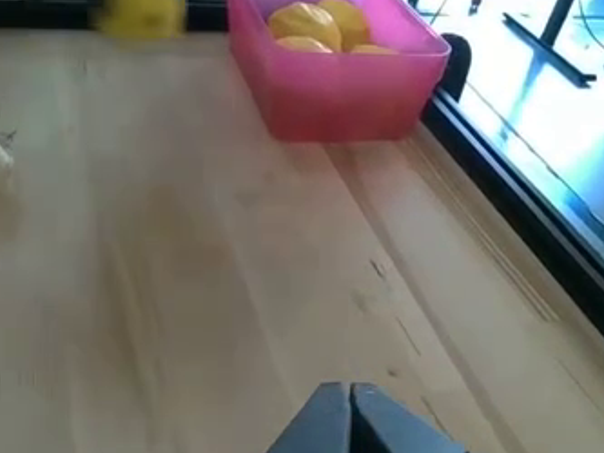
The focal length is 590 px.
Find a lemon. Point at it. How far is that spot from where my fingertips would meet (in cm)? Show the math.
Where the fingertips would meet: at (359, 408), depth ≈ 10.9 cm
Lemon: at (300, 19), depth ≈ 45.0 cm
Ahead = object depth − fingertip depth = 45.0 − 10.9 = 34.1 cm
Right of the fingertips ≈ -1.2 cm
Down from the fingertips ≈ -24.0 cm
Straight-line distance = √(ahead² + right² + down²) = √(34.1² + (-1.2)² + (-24.0)²) = 41.7 cm
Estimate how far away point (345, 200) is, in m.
0.376
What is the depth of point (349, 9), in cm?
48.2
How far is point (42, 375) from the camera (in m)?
0.253
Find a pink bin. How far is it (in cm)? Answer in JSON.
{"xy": [336, 96], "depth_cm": 39.0}
